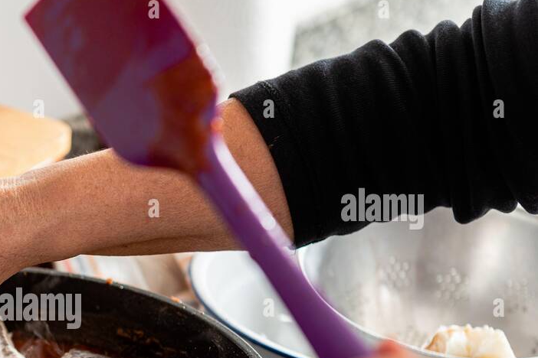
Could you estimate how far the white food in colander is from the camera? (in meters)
0.929

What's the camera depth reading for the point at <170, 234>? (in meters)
0.794

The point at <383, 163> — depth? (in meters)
0.802

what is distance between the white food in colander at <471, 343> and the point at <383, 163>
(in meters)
0.174

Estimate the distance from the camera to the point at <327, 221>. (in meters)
0.806

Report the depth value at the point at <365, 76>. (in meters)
0.800

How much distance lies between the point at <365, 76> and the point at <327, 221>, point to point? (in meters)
0.074

